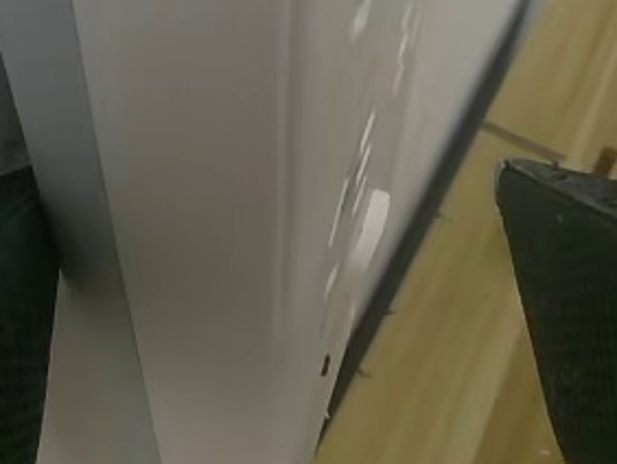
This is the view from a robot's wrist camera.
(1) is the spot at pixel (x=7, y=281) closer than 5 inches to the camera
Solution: yes
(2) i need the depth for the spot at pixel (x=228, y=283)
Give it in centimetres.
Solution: 8.1 centimetres
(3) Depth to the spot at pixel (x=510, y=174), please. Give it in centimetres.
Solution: 10.0 centimetres
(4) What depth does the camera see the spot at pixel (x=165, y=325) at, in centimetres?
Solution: 8.9 centimetres
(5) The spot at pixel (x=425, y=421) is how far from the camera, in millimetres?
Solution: 358 millimetres
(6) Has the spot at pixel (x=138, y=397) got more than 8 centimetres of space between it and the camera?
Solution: yes
